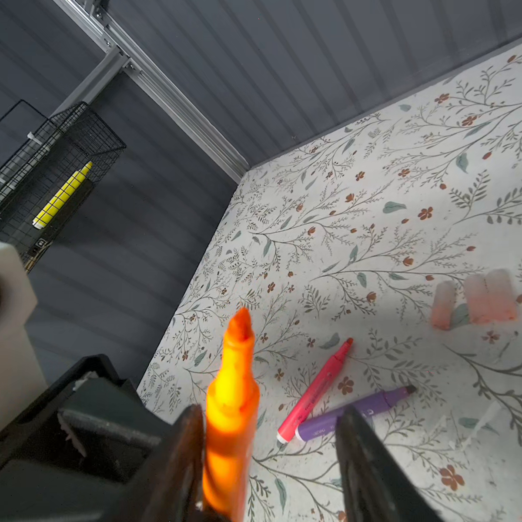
Prompt: Would an on-camera flash light the orange pen seen at x=232, y=401 less strongly than the pink pen seen at x=334, y=365?
Response: No.

Prompt: In the camera image, which way does the gripper travel when it goes straight from the pink pen seen at x=334, y=365 over to the orange pen seen at x=232, y=401: right or left?
Response: Left.

Prompt: Is the orange pen seen at x=232, y=401's pixel column index in the image lower than the pink pen seen at x=334, y=365's?
Response: Yes.

Prompt: Suppose someone insists the orange pen seen at x=232, y=401 is not farther from the camera than the pink pen seen at x=334, y=365. Are they wrong or right?
Response: Right.

